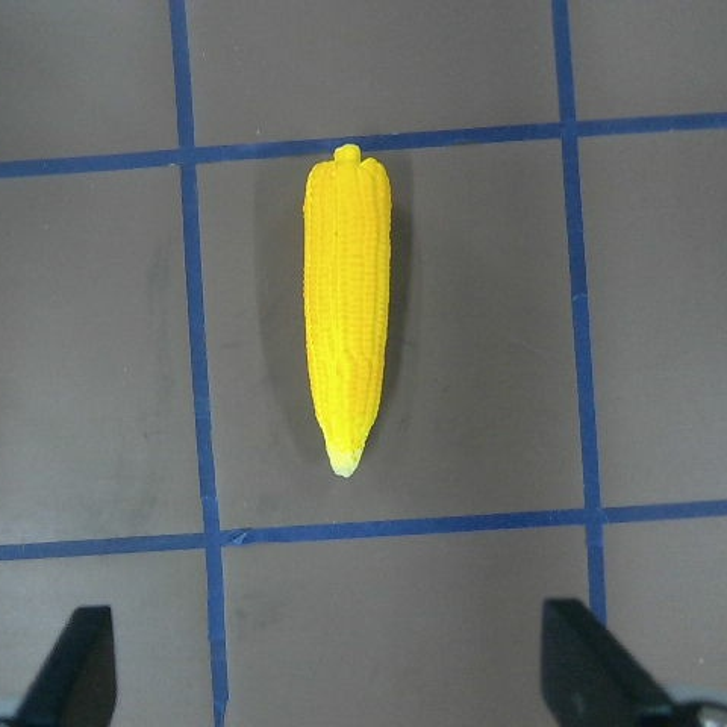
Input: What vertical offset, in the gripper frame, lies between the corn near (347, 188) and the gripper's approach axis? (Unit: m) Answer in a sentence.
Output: That's 0.131 metres up, gripper frame.
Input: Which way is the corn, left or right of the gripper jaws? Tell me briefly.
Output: Confirmed: right.
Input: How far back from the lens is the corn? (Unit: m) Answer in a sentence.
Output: The depth is 0.384 metres.
